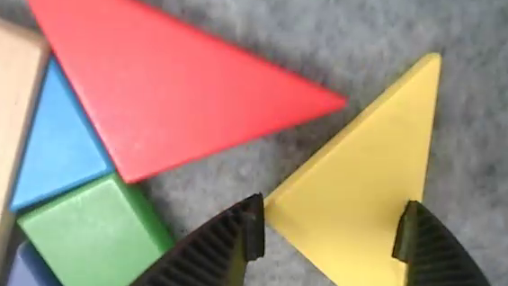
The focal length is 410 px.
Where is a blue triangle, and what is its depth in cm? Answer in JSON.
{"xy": [65, 156], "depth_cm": 11.6}
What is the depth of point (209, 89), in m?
0.11
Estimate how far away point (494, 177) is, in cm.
13.0
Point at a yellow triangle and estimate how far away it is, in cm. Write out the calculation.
Pixel: (338, 208)
Edge pixels: (296, 171), (422, 195)
Span in the image = √((422 − 296)² + (195 − 171)²) = 128 px
Physical span ≈ 3.9 cm
Depth = focal length × physical span ÷ span in the image = 410 × 3.9 ÷ 128 = 12.5 cm
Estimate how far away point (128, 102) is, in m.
0.11
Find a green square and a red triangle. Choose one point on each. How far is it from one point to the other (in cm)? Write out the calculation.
Green square: at (101, 233), depth ≈ 12.3 cm
Red triangle: at (173, 95), depth ≈ 11.2 cm
Difference across the image ≈ 4.7 cm
Depth difference = 12.3 − 11.2 = 1.1 cm
Straight-line distance = √(difference across the image² + depth difference²) = √(4.7² + 1.1²) = 4.8 cm
